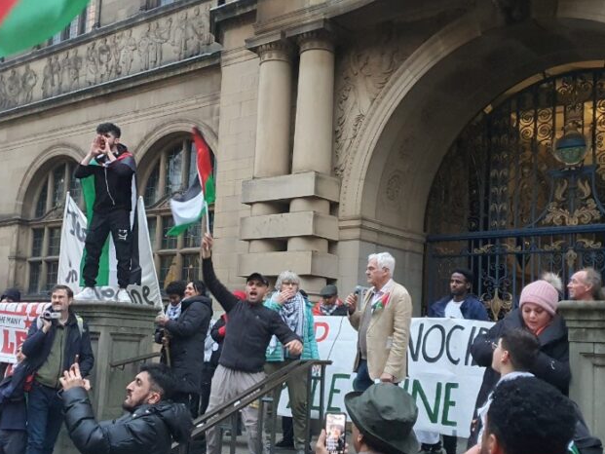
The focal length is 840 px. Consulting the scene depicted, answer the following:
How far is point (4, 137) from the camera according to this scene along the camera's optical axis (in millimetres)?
20135

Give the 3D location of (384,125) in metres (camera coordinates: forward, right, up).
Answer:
(11.82, 1.13, 1.41)

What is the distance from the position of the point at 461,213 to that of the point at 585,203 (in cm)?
191

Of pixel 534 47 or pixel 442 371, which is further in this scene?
pixel 534 47

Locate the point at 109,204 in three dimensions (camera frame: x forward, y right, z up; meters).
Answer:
(8.74, -2.03, 0.24)

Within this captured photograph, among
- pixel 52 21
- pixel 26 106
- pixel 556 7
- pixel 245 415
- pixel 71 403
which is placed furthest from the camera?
pixel 26 106

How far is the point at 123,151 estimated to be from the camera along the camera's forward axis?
872cm

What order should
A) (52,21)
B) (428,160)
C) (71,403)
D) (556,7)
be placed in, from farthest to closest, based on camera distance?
(428,160) > (556,7) > (71,403) > (52,21)

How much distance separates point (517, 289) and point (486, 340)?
6.71m

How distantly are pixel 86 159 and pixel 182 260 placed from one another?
776 cm

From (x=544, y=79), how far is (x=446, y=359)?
554 centimetres

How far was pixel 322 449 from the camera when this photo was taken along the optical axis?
338 cm

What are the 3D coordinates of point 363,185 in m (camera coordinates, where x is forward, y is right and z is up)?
(11.90, 0.86, 0.58)

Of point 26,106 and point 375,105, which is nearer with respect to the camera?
point 375,105

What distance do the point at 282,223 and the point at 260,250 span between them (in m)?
0.66

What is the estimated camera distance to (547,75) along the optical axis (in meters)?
12.1

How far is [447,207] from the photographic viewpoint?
1298cm

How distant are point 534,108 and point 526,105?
152 millimetres

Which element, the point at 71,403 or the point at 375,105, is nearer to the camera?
the point at 71,403

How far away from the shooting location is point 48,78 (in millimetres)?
19426

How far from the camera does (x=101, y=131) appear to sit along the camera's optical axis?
843cm

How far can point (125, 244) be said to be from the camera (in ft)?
29.3

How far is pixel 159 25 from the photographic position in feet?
55.8
